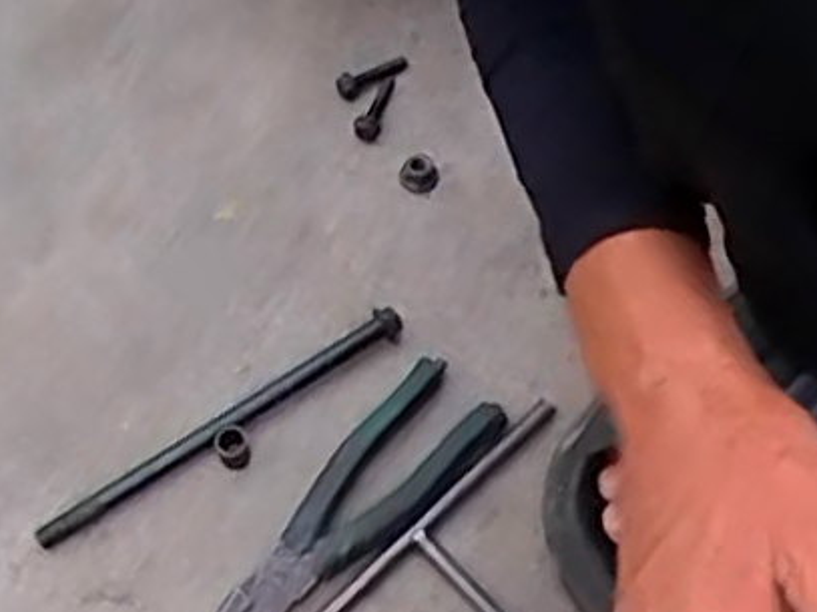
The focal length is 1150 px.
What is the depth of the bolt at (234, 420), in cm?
59.6
